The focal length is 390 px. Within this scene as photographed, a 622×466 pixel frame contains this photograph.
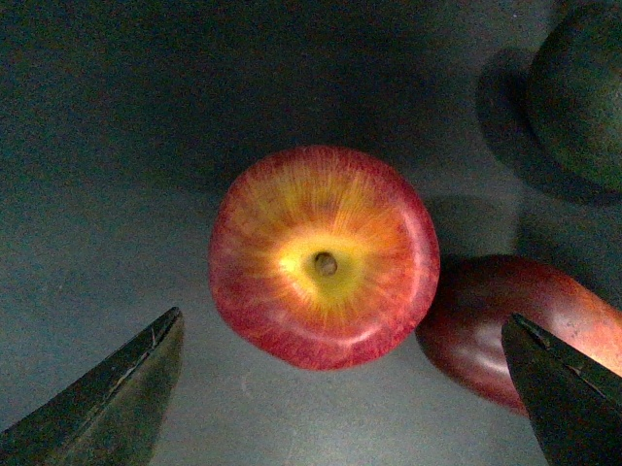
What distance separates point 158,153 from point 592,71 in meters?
0.162

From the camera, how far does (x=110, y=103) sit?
160 mm

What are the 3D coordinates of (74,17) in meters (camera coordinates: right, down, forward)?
(-0.097, -0.091, 0.158)

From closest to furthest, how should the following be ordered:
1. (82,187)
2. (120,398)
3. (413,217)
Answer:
(120,398), (413,217), (82,187)

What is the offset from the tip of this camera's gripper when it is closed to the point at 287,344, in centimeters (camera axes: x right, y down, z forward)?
(-1.5, 0.8, 0.9)

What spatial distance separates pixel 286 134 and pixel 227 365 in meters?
0.104

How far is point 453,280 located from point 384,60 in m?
0.100

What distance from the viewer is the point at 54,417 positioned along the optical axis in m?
0.064

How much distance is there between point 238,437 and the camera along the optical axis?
0.562 feet

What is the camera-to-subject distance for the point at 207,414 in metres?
0.169

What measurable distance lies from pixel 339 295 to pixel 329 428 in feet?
0.322

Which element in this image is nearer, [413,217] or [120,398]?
[120,398]

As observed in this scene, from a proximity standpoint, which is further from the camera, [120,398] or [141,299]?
[141,299]

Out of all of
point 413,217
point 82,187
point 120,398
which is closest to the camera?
point 120,398

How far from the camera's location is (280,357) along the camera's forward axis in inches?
4.48

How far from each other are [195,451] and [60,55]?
17.7cm

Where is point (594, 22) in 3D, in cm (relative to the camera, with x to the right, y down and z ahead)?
(9.3, -7.1, 12.6)

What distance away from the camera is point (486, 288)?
0.467 ft

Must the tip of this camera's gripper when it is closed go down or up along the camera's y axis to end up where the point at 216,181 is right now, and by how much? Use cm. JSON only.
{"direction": "up", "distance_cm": 4.7}

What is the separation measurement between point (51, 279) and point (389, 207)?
5.71 inches

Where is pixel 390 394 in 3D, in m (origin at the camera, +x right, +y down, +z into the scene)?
(0.036, 0.072, 0.178)

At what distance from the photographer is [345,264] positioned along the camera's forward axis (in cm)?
10.8

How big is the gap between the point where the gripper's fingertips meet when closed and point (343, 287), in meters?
0.012

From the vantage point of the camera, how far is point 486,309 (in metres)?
0.138

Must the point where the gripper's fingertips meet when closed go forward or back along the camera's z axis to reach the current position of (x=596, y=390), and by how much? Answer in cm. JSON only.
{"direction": "back", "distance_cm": 2.9}

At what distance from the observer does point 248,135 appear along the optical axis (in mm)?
167

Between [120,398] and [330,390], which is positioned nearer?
[120,398]
